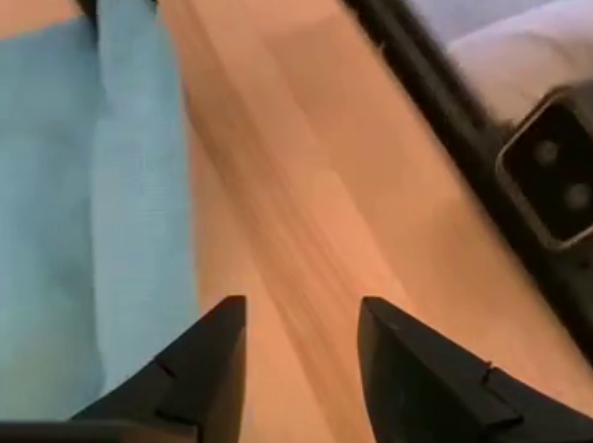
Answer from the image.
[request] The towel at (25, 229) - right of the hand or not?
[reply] no
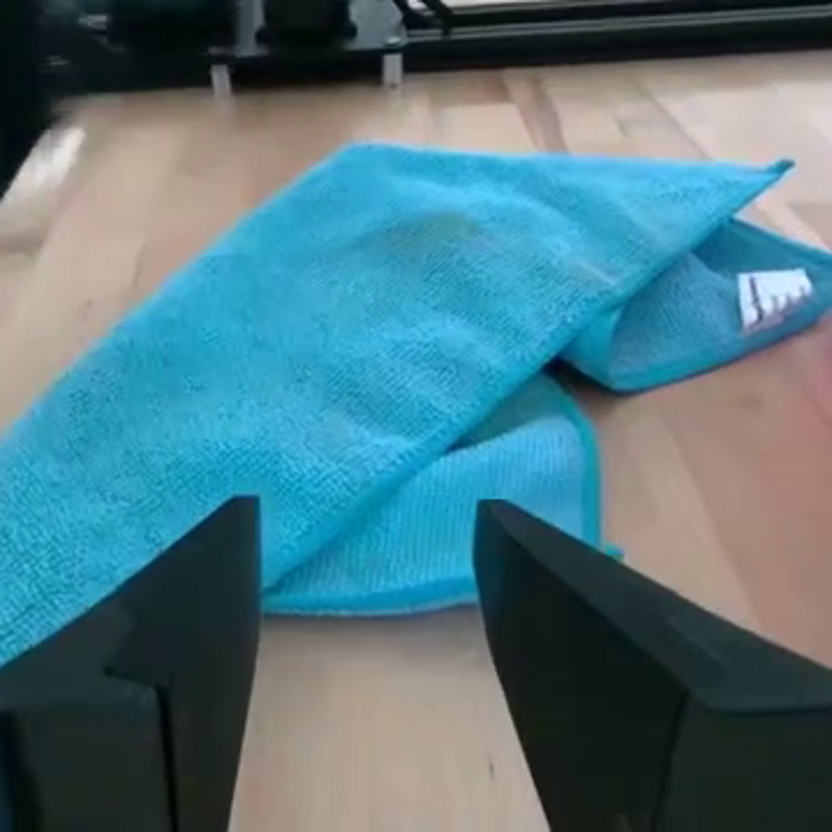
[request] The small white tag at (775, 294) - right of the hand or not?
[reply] yes
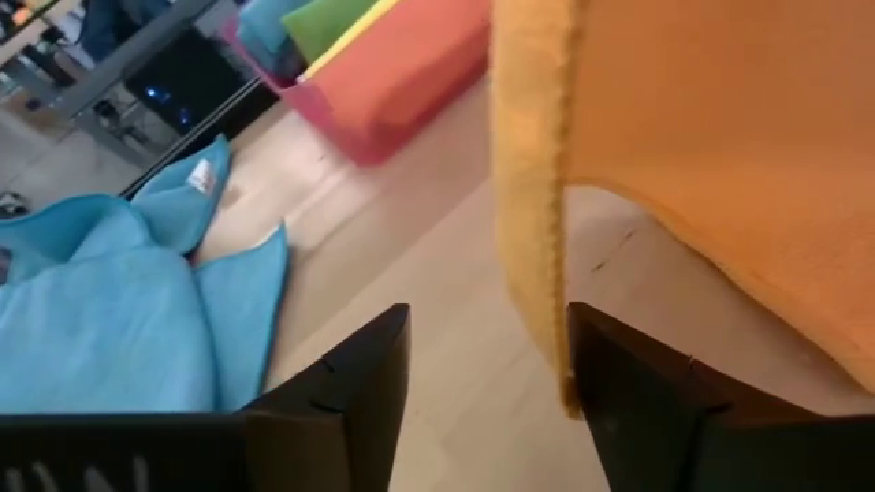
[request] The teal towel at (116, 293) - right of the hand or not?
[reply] no
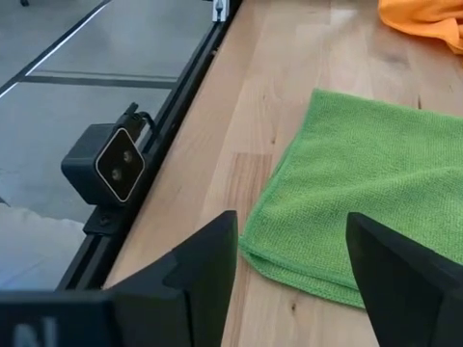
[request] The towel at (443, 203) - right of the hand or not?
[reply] yes
